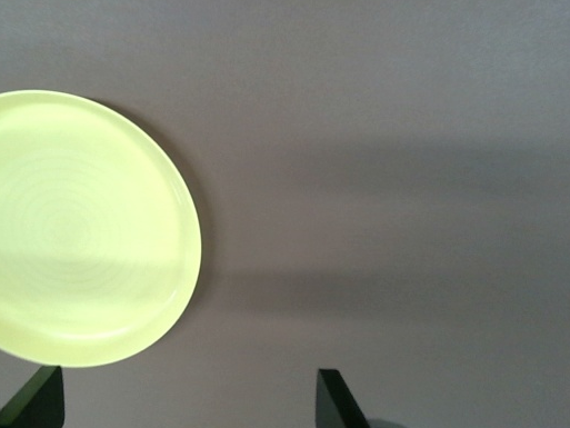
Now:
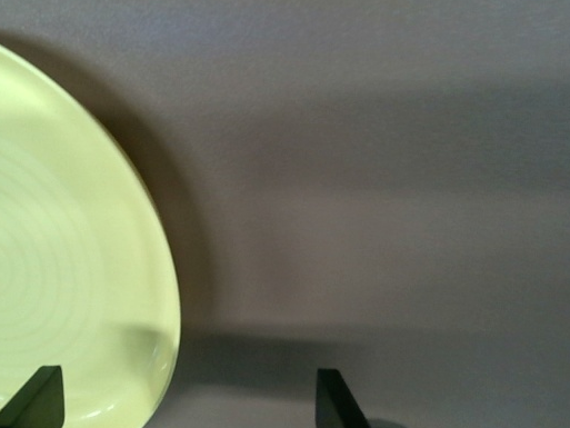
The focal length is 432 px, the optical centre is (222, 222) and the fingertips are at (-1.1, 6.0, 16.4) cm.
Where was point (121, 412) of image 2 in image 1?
[152, 324]
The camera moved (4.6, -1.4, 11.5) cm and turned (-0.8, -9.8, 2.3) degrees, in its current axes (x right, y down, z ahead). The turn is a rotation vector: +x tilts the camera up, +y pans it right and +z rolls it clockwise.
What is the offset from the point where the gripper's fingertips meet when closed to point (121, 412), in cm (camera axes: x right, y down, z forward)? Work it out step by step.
Match in image 1: (152, 324)
Lens distortion: small
Corrected for the turn = (152, 324) rotated by (0.8, 9.8, -2.3) degrees = (231, 318)
Parallax in x = 231 - 121 = 110 px
Pixels from centre = 231 - 222 = 9 px
Depth = (focal length * move right - pixels from centre * move ahead) / parallax = (432 * 4.6 - 9 * 11.5) / 110 = (1987.2 - 103.5) / 110 = 1883.7 / 110 = 17.1 cm
Right of the camera = (x - centre x) * depth / focal length = (121 - 222) * 17.1 / 432 = -4.0 cm
Down from the camera = (y - centre y) * depth / focal length = (412 - 222) * 17.1 / 432 = 7.5 cm
Offset = (right, down, depth) - fingertips = (-4.0, 7.5, 17.1) - (-1.1, 6.0, 16.4) = (-2.9, 1.5, 0.7) cm
Between the fingers? maybe
